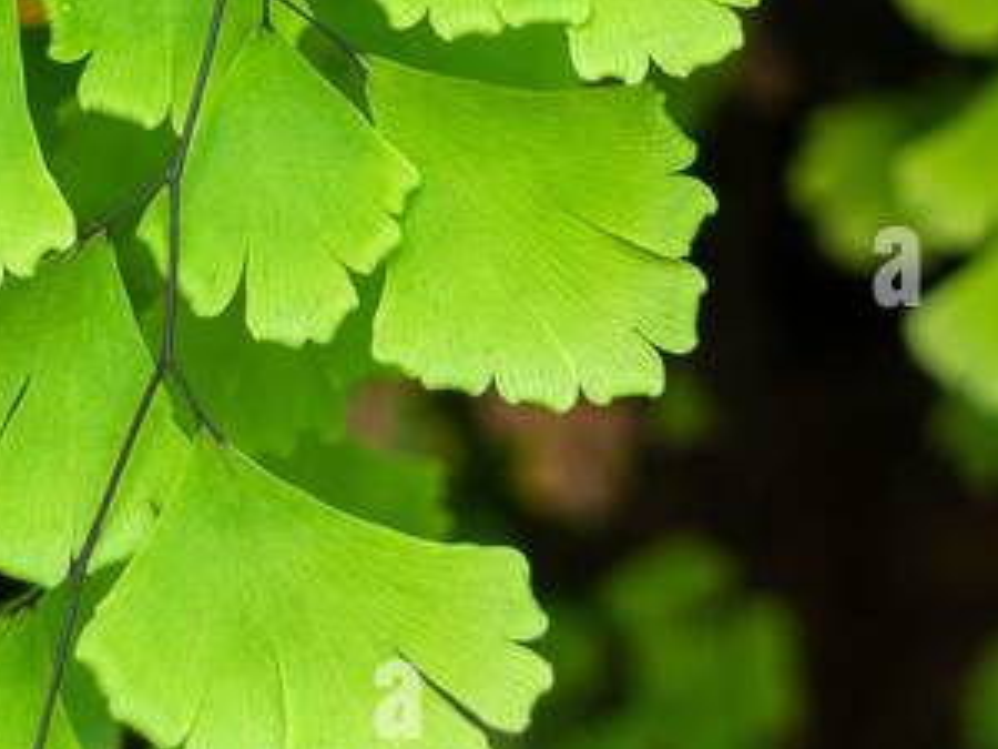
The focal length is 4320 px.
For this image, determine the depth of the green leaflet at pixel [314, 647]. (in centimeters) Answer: 16.3 centimetres from the camera.
